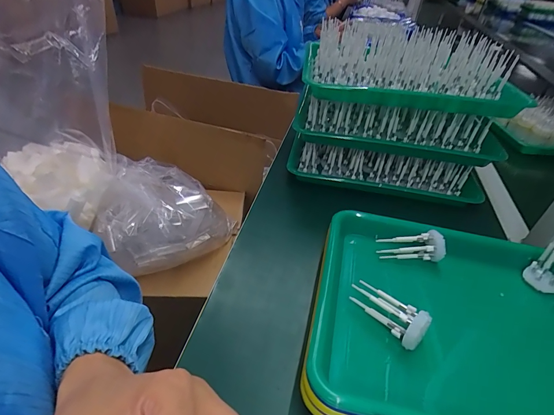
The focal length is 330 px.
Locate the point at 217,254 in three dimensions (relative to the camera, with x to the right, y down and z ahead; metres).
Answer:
(-0.133, 0.105, 0.732)

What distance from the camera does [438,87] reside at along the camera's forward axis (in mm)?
485

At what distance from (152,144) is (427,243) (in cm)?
73.9

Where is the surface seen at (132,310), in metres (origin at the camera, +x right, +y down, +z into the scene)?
(-0.117, 0.084, 0.264)

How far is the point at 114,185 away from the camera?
633mm

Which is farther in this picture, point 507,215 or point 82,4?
point 507,215

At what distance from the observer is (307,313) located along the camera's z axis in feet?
1.243

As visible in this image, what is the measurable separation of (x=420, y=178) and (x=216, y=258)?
444mm

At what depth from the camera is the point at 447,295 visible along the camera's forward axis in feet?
1.301

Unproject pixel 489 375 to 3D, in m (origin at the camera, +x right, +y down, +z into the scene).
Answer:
(0.270, 0.213, 0.414)

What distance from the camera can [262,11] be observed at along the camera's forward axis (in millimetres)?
1066

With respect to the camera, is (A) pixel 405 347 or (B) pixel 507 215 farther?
(B) pixel 507 215

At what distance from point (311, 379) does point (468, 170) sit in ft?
1.461

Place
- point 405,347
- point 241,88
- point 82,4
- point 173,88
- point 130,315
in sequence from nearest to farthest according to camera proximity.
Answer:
point 130,315 → point 405,347 → point 82,4 → point 241,88 → point 173,88

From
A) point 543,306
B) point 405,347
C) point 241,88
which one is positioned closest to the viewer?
point 405,347

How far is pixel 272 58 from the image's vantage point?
1114mm

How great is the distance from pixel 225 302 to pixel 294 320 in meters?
0.090

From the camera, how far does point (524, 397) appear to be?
0.408 meters

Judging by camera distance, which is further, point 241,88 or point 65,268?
point 241,88

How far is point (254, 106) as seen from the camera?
3.829 ft

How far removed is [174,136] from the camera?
0.864 m

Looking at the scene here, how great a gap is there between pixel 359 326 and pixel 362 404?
0.283 feet

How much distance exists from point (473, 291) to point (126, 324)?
14.87 inches
